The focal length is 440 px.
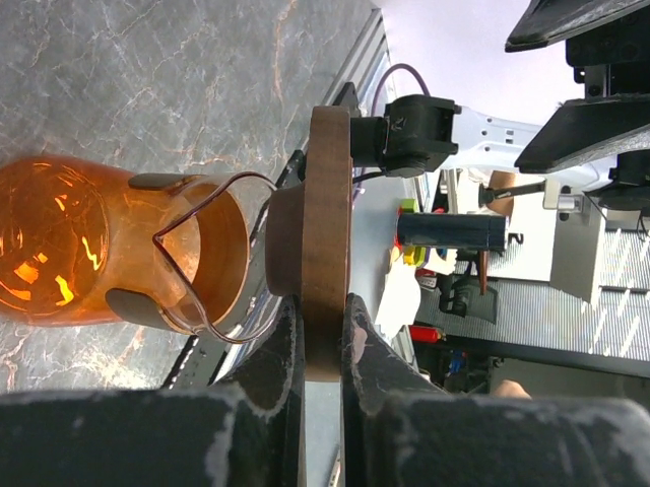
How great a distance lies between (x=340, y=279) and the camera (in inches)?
4.64

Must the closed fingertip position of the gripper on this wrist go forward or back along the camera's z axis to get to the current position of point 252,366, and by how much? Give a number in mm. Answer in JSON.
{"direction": "back", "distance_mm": 65}

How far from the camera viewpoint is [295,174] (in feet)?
1.592

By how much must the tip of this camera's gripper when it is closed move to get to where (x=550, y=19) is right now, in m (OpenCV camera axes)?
(0.081, -0.099, 0.006)

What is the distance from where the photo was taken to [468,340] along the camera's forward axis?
3.995 meters

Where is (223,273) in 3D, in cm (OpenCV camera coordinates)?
(-5.0, 1.5, 21.7)

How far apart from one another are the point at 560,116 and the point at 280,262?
152 mm

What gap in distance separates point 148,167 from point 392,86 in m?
0.608

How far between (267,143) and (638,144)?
318 millimetres

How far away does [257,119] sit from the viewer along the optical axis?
1.352ft

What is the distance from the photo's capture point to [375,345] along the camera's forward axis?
3.76 inches

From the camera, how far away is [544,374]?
3.720 m

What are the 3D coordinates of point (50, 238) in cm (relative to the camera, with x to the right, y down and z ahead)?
(-11.7, -0.2, 18.8)

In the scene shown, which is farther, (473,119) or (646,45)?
(473,119)

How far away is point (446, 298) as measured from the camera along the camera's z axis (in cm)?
412.5

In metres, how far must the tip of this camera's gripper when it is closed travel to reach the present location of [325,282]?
0.033

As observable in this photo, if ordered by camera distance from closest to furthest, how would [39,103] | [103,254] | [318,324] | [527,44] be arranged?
[318,324], [527,44], [103,254], [39,103]

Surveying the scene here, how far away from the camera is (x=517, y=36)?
0.509 feet

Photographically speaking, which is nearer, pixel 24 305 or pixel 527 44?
pixel 527 44

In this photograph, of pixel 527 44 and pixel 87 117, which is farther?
pixel 87 117

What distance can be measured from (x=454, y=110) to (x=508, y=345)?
3845mm

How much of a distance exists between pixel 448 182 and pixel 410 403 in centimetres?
148.4

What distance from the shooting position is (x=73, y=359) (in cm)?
25.4

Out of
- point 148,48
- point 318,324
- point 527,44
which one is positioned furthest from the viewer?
point 148,48

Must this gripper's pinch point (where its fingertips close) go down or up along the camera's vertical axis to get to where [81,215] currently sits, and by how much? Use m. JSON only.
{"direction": "up", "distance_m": 0.031}

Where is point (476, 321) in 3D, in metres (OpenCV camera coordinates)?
(1.404, 0.719, 4.036)

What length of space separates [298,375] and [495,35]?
771 millimetres
